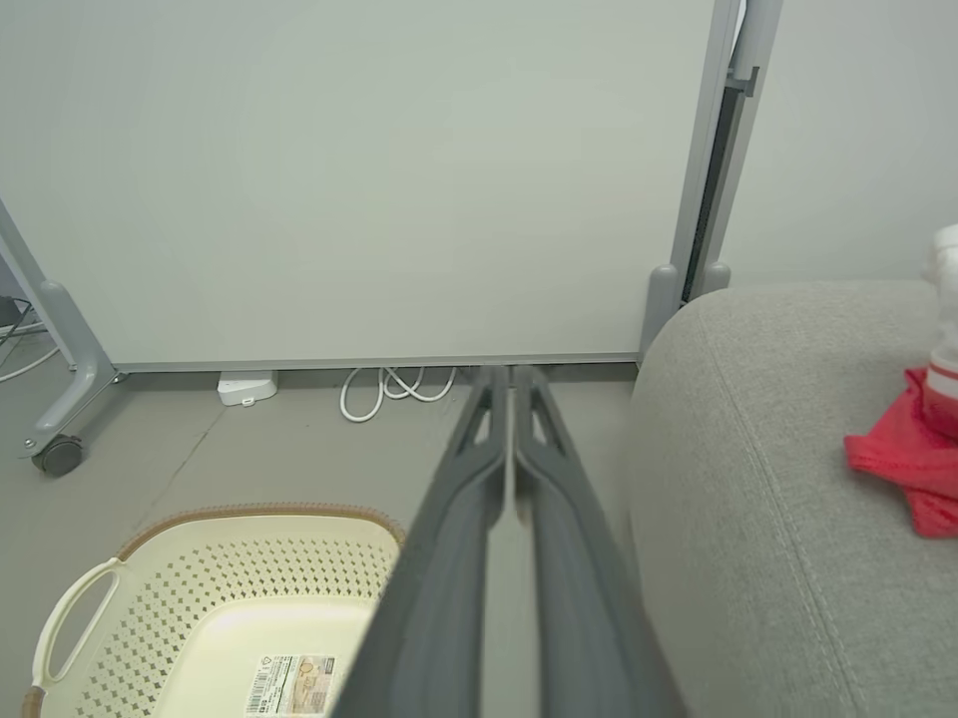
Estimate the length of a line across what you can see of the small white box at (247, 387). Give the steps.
Actual size ≈ 9.7 cm
Edge pixels: (217, 389), (276, 387)
Apparent size = sqrt((276 - 217)^2 + (389 - 387)^2) = 59 px
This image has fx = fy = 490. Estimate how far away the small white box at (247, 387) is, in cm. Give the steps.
Depth = focal length * actual size / apparent size = 490 * 9.7 / 59 = 80.6 cm
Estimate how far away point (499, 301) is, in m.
0.75
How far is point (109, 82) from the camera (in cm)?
56.4
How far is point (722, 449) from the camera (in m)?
0.33
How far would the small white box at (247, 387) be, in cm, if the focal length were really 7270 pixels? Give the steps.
Depth = focal length * actual size / apparent size = 7270 * 9.7 / 59 = 1195.2 cm
